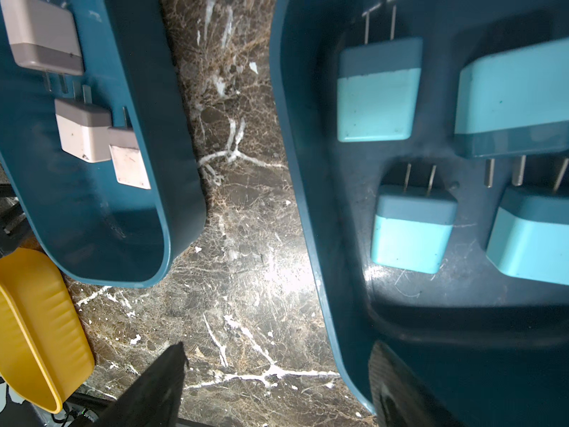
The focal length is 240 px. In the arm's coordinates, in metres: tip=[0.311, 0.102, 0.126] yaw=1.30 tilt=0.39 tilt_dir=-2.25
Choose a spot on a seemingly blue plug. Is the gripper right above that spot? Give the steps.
Seemingly blue plug: at (415, 212)
Going straight down, the gripper lands at: (323, 241)
Offset right in the image ≈ 0.056 m
Offset up in the image ≈ 0.036 m
Image right, in the arm's axes = (cos(yaw), sin(yaw)) = (cos(1.30), sin(1.30)) = (0.267, 0.964)
Image up, in the arm's axes = (-sin(yaw), cos(yaw)) = (-0.964, 0.267)
Move = offset right * image right + offset up * image up = 0.056 * (0.267, 0.964) + 0.036 * (-0.964, 0.267) = (-0.020, 0.064) m
Goal = tip + move = (0.311, 0.102) + (-0.020, 0.064) = (0.291, 0.166) m
Distance to move = sqrt((-0.020)^2 + 0.064^2) = 0.067 m
Lined up (within 0.02 m)? 0.067 >= 0.02, so no
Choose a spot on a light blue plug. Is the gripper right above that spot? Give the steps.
Light blue plug: at (379, 68)
Going straight down, the gripper lands at: (323, 241)
Offset right in the image ≈ 0.027 m
Offset up in the image ≈ 0.108 m
Image right, in the arm's axes = (cos(yaw), sin(yaw)) = (cos(1.30), sin(1.30)) = (0.267, 0.964)
Image up, in the arm's axes = (-sin(yaw), cos(yaw)) = (-0.964, 0.267)
Move = offset right * image right + offset up * image up = 0.027 * (0.267, 0.964) + 0.108 * (-0.964, 0.267) = (-0.097, 0.055) m
Goal = tip + move = (0.311, 0.102) + (-0.097, 0.055) = (0.214, 0.157) m
Distance to move = sqrt((-0.097)^2 + 0.055^2) = 0.112 m
Lined up (within 0.02 m)? 0.112 >= 0.02, so no
